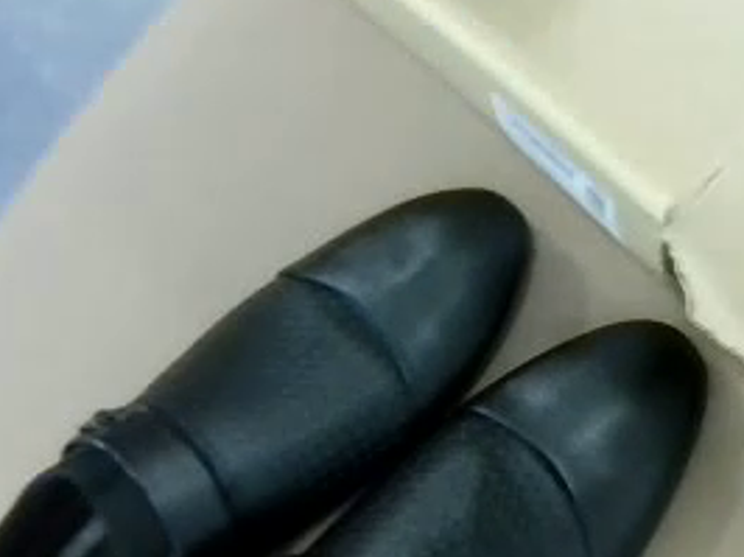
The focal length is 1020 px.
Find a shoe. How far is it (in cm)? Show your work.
Location: (342, 362)
Opposite edges: (167, 370), (296, 532)
Size in the image = sqrt((296 - 167)^2 + (532 - 370)^2) = 207 px
Physical size ≈ 7.4 cm
Depth = focal length * physical size / size in the image = 1020 * 7.4 / 207 = 36.5 cm
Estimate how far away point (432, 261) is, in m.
0.352
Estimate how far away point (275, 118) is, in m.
0.417
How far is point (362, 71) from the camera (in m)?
0.403
